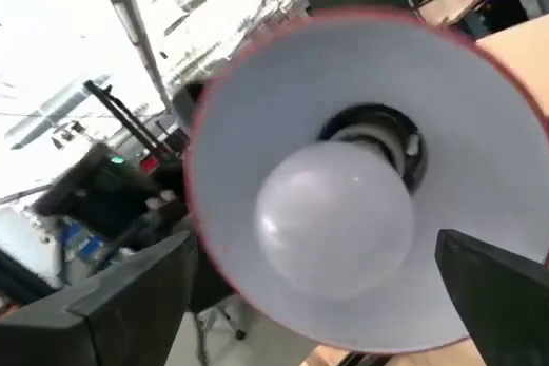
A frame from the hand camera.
Query: Verify: TCP axis passes within 0.8 inches of the lightbulb.
Result: yes
